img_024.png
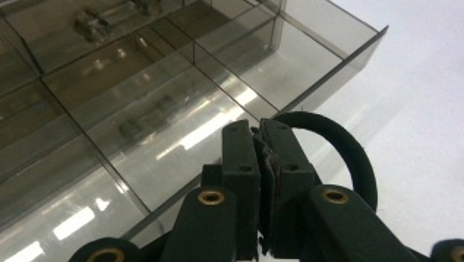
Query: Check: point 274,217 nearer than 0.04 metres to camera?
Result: no
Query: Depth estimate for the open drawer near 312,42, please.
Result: roughly 0.203 metres
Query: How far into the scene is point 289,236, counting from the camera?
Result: roughly 0.081 metres
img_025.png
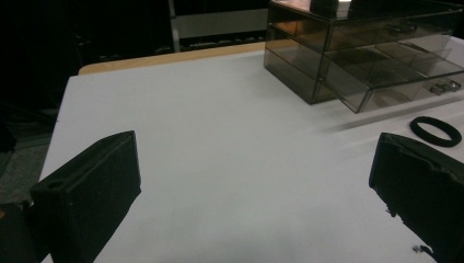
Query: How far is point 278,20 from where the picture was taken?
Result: roughly 0.339 metres
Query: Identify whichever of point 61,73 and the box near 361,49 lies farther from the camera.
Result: point 61,73
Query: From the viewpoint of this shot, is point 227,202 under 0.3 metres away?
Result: yes
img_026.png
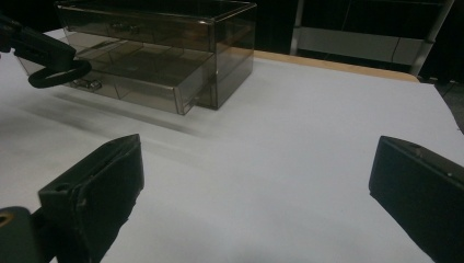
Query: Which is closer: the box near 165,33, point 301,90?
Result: the box near 165,33
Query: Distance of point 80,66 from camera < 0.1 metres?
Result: no
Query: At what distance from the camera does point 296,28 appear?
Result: roughly 1.607 metres
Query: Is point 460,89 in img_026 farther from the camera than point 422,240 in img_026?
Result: yes
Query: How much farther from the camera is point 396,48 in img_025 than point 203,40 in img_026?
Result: 0.071 metres
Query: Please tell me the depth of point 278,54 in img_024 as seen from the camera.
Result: roughly 0.245 metres
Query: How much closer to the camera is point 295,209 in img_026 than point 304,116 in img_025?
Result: 0.118 metres
